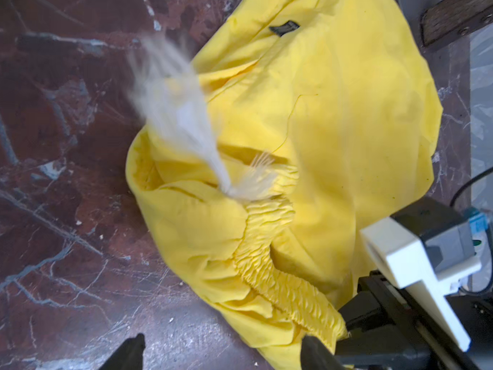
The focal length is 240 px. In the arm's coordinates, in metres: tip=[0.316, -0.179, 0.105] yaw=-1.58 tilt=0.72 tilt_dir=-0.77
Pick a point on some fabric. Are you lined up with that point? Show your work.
Fabric: pixel (324, 95)
Spot straight below the gripper: (153, 290)
Error right in the picture ≈ 0.164 m
Error up in the picture ≈ 0.164 m
Picture right, in the arm's axes = (cos(yaw), sin(yaw)) = (cos(-1.58), sin(-1.58)) = (-0.009, -1.000)
Picture up, in the arm's axes = (-sin(yaw), cos(yaw)) = (1.000, -0.009)
Move = error right × picture right + error up × picture up = 0.164 × (-0.009, -1.000) + 0.164 × (1.000, -0.009) = (0.163, -0.165) m
Target = tip + move = (0.316, -0.179) + (0.163, -0.165) = (0.479, -0.344) m
Distance to move = √(0.163² + (-0.165)²) = 0.232 m
Lined up (within 0.02 m)? 0.232 ≥ 0.02, so no
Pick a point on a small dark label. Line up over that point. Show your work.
Small dark label: pixel (290, 26)
Spot straight below the gripper: (153, 290)
Error right in the picture ≈ 0.109 m
Error up in the picture ≈ 0.203 m
Picture right, in the arm's axes = (cos(yaw), sin(yaw)) = (cos(-1.58), sin(-1.58)) = (-0.009, -1.000)
Picture up, in the arm's axes = (-sin(yaw), cos(yaw)) = (1.000, -0.009)
Move = error right × picture right + error up × picture up = 0.109 × (-0.009, -1.000) + 0.203 × (1.000, -0.009) = (0.202, -0.111) m
Target = tip + move = (0.316, -0.179) + (0.202, -0.111) = (0.518, -0.290) m
Distance to move = √(0.202² + (-0.111)²) = 0.230 m
Already lined up (within 0.02 m)? 0.230 ≥ 0.02, so no
